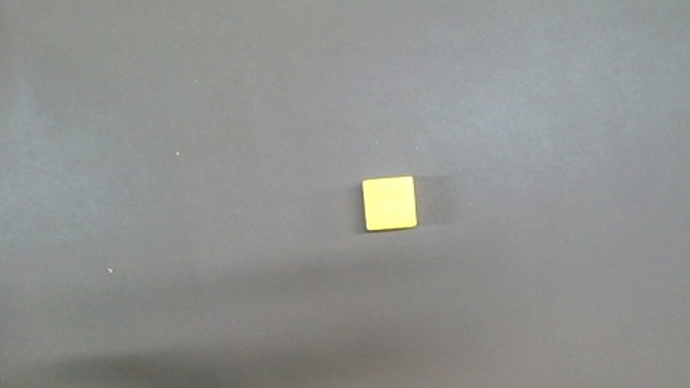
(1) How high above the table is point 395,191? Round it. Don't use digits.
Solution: Four centimetres.
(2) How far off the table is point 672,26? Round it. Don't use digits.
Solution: Zero centimetres.
